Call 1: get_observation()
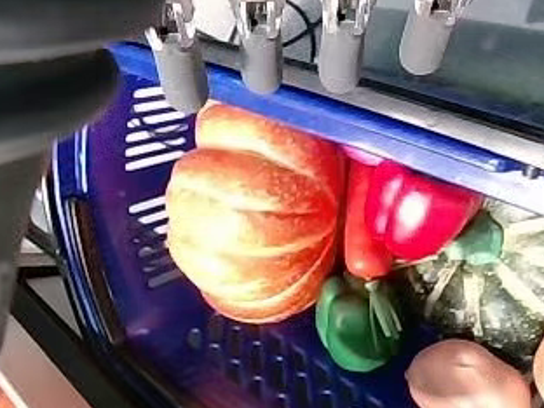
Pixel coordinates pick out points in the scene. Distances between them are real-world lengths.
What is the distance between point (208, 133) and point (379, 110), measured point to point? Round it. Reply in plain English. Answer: Straight-line distance, point (208, 133) to point (379, 110): 0.22 metres.
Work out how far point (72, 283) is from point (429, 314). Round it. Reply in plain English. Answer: The vector from point (72, 283) to point (429, 314) has a length of 0.32 metres.
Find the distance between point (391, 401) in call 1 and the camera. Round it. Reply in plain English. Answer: Measured from the camera, point (391, 401) in call 1 is 0.45 metres away.
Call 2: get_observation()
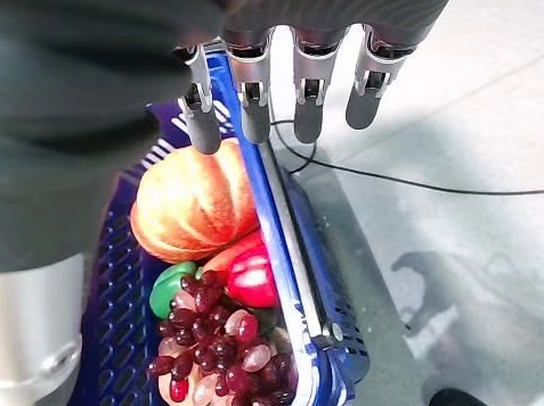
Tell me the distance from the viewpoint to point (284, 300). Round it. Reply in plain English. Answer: In this image, the depth of point (284, 300) is roughly 0.25 metres.
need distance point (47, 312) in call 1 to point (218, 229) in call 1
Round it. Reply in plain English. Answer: Taking depth into account, point (47, 312) in call 1 and point (218, 229) in call 1 are 0.24 metres apart.
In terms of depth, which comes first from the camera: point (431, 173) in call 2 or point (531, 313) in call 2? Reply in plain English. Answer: Between point (431, 173) in call 2 and point (531, 313) in call 2, the one closer to the camera is point (531, 313) in call 2.
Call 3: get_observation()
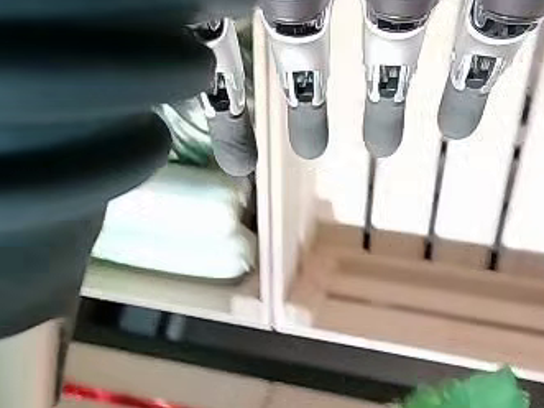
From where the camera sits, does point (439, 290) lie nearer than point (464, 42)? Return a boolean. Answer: false
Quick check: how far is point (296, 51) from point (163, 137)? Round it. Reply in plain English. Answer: Measured point to point, point (296, 51) and point (163, 137) are 0.08 metres apart.
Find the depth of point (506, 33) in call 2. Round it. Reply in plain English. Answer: The camera is separated from point (506, 33) in call 2 by 0.67 metres.
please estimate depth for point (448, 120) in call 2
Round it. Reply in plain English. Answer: Point (448, 120) in call 2 appears at a camera distance of 0.65 metres.
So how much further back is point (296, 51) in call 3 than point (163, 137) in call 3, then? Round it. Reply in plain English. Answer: The depth gap between point (163, 137) in call 3 and the farther point (296, 51) in call 3 is 0.07 metres.
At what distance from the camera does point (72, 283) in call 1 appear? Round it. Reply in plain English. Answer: In camera coordinates, point (72, 283) in call 1 has a depth of 0.52 metres.
